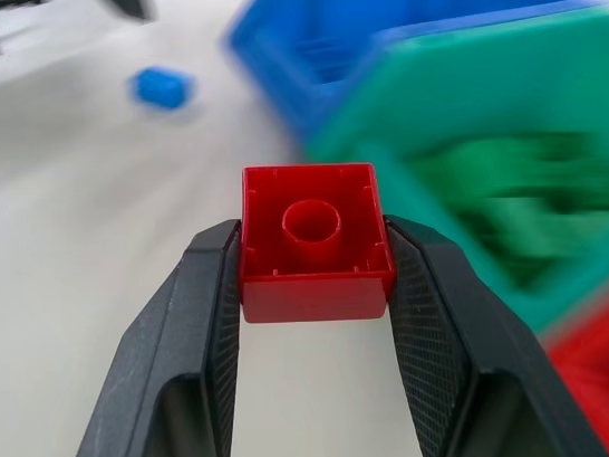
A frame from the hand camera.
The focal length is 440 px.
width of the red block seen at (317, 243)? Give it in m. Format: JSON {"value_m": 0.030}
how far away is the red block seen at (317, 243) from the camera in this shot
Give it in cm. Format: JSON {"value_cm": 8.7}
